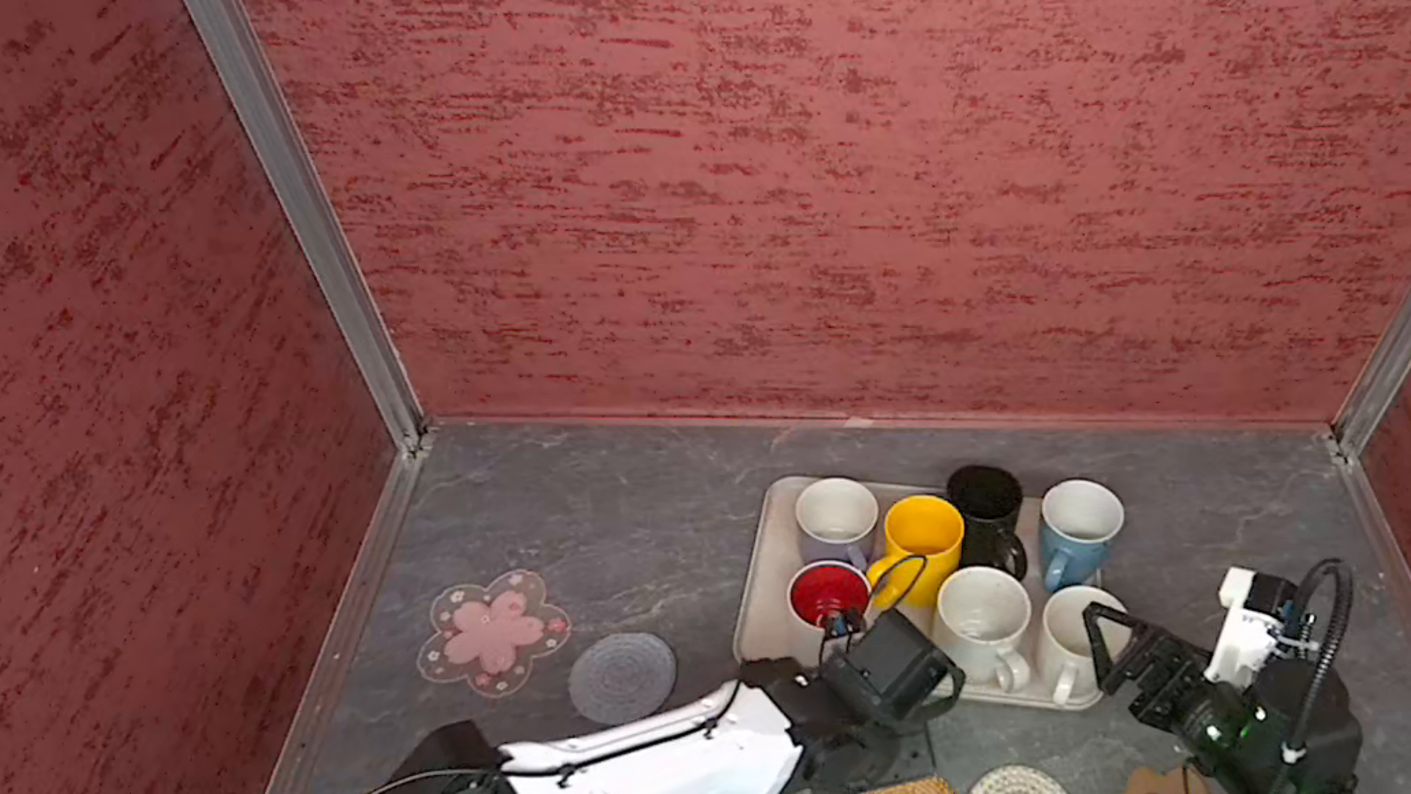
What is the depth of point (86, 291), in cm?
75.0
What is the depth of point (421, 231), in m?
1.064
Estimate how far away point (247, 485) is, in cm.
95.0
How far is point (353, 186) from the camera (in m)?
1.023
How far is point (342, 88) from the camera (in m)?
0.943
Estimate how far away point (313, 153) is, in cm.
99.8
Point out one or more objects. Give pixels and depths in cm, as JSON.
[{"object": "white mug purple band", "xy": [835, 518], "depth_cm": 109.6}, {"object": "pink flower coaster", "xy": [488, 638], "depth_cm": 104.9}, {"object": "black mug", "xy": [986, 496], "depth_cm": 103.8}]
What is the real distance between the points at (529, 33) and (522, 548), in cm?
53.1
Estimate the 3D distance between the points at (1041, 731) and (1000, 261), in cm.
50.1
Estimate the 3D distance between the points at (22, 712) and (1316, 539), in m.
1.203
